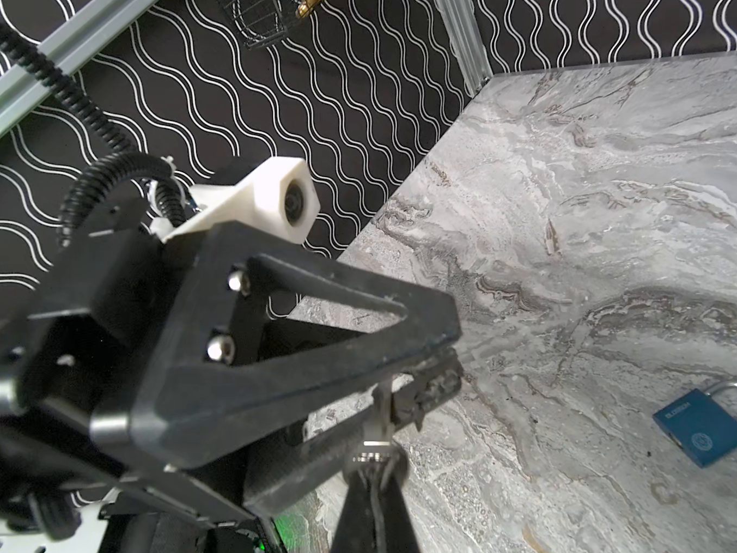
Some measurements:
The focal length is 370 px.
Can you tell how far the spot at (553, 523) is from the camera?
About 0.261 m
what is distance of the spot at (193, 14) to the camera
About 0.454 m
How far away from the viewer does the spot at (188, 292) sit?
About 0.099 m
